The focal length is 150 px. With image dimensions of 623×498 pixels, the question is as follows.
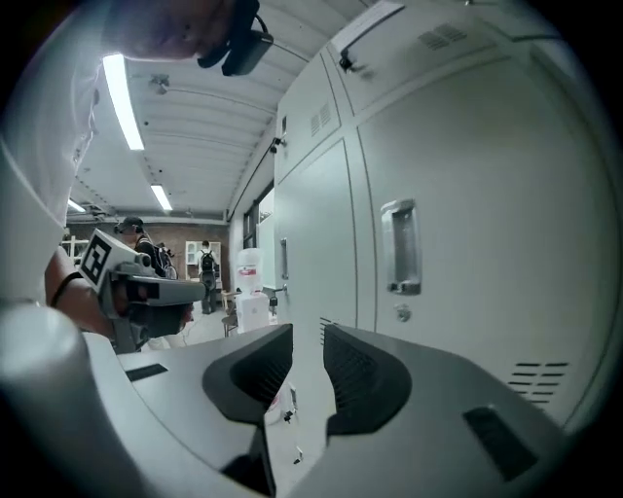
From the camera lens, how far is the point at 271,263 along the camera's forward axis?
98.40 inches

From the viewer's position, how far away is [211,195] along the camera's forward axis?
10.253 ft

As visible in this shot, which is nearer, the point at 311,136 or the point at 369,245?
the point at 369,245

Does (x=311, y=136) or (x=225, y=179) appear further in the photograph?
(x=225, y=179)

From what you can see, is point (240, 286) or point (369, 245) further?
point (240, 286)

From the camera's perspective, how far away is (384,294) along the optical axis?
16.3cm

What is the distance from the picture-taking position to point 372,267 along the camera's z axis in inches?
6.98

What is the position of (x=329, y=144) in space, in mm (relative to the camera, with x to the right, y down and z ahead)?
(42, -199, 237)

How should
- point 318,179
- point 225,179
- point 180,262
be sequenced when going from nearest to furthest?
point 318,179, point 225,179, point 180,262

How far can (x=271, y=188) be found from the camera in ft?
8.66

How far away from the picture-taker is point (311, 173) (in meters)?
0.28

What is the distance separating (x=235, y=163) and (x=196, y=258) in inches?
118.69

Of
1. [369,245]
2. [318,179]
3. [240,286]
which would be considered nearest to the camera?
[369,245]

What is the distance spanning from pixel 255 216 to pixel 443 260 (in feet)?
11.60

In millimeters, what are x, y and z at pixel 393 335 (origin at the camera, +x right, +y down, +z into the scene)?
(105, 101, 148)

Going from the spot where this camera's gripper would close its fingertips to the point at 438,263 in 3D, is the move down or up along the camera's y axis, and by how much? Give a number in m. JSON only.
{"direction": "up", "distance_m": 0.041}

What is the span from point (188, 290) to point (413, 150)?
300mm

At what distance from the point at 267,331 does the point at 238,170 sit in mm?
3074

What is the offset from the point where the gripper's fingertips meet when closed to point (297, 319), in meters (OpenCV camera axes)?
(-0.015, 0.102, 0.208)

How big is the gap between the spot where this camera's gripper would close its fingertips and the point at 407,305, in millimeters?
123

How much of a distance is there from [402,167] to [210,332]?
318.1cm

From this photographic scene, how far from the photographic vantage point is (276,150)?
0.42 metres

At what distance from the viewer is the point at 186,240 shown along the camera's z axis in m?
3.57

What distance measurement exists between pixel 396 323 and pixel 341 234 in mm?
143

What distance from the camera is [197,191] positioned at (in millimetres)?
2792

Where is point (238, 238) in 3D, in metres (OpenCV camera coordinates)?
(-1.862, -0.345, 3.805)

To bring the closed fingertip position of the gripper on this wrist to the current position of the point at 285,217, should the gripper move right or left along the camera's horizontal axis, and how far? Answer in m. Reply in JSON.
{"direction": "left", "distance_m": 0.047}
